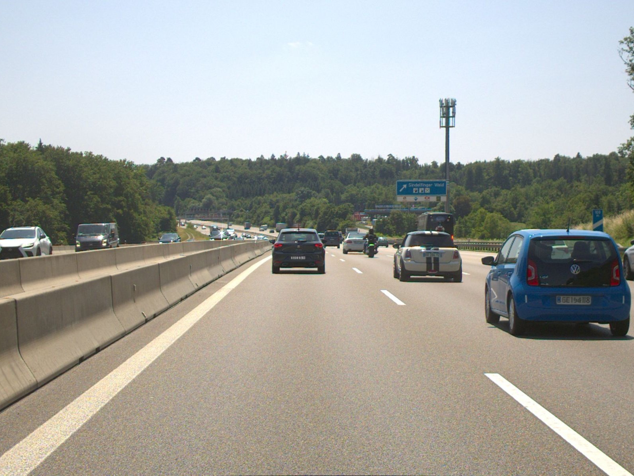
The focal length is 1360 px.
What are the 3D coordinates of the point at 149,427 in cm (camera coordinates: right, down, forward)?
(-125, 140, 1012)

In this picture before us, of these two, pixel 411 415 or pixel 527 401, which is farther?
pixel 527 401

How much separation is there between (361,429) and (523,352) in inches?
281

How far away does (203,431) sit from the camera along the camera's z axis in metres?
9.87

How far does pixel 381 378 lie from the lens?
13333mm

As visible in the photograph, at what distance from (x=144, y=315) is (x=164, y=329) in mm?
413

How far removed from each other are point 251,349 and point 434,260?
778 inches

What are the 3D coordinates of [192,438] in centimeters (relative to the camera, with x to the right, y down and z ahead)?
(-87, 139, 953)

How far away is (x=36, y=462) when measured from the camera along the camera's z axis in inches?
338

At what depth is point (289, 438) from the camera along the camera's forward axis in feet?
31.2

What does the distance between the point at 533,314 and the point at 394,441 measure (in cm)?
858

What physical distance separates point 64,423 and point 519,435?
3.39 meters

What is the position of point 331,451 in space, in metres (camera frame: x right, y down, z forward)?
(0.10, 1.42, 9.11)

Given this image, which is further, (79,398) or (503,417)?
(79,398)

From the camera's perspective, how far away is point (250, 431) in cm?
994

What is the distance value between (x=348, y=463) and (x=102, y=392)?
4.10 m

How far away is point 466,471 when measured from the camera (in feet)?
27.5

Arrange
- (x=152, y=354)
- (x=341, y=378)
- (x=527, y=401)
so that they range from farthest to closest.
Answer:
(x=152, y=354), (x=341, y=378), (x=527, y=401)

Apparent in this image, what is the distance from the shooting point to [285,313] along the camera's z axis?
22.6m

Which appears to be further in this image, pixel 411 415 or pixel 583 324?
pixel 583 324

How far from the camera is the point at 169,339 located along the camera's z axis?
57.7 ft

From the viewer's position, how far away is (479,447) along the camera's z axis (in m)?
9.28

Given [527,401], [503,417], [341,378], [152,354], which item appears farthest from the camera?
[152,354]
